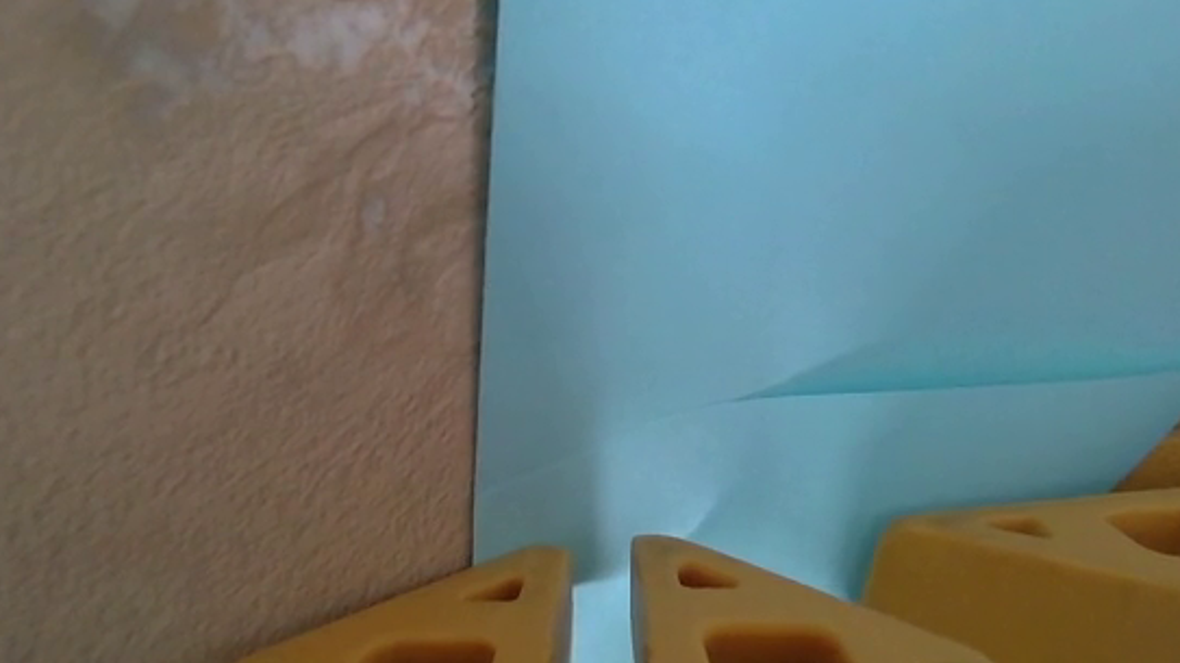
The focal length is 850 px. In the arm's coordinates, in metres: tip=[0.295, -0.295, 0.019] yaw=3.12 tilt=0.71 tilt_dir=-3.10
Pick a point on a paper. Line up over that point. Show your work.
Paper: pixel (863, 222)
Where the gripper would land: (586, 569)
Offset right in the image ≈ 0.043 m
Offset up in the image ≈ 0.032 m
Image right, in the arm's axes = (cos(yaw), sin(yaw)) = (cos(3.12), sin(3.12)) = (-1.000, 0.022)
Image up, in the arm's axes = (-sin(yaw), cos(yaw)) = (-0.022, -1.000)
Move = offset right * image right + offset up * image up = 0.043 * (-1.000, 0.022) + 0.032 * (-0.022, -1.000) = (-0.044, -0.031) m
Goal = tip + move = (0.295, -0.295) + (-0.044, -0.031) = (0.251, -0.326) m
Length of the move = sqrt((-0.044)^2 + (-0.031)^2) = 0.054 m
Lined up to begin with (within 0.02 m)? 0.054 >= 0.02, so no
